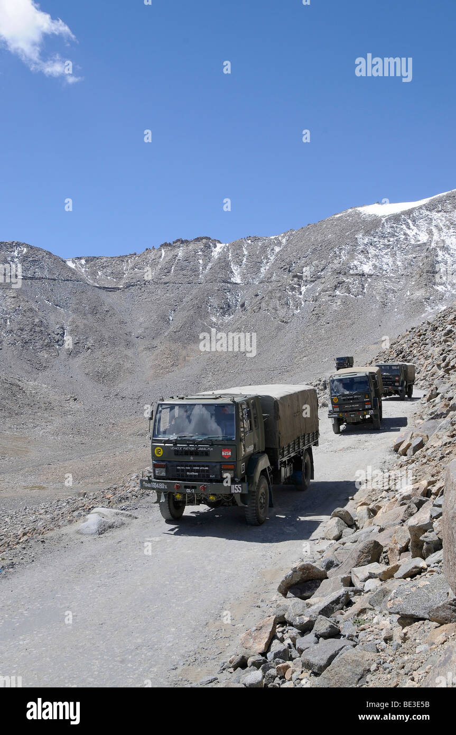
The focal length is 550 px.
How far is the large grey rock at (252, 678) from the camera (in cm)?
535.2
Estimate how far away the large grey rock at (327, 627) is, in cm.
587.9
